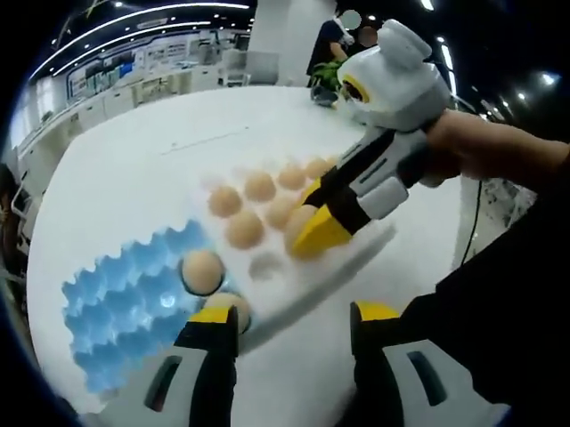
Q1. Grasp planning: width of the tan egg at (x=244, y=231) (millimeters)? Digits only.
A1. 42

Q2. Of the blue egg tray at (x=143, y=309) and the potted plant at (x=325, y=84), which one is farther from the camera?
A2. potted plant

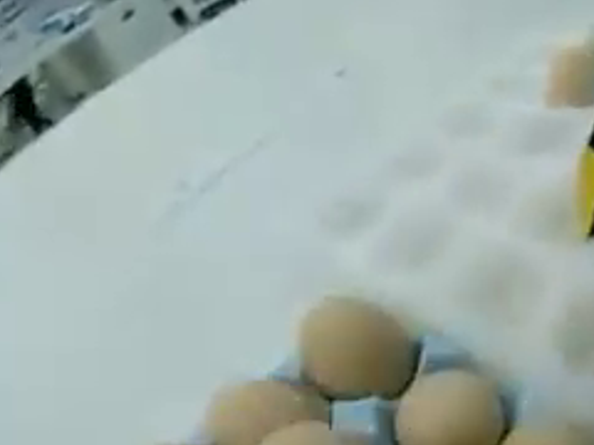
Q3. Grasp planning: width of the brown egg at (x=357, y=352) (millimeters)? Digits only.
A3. 46

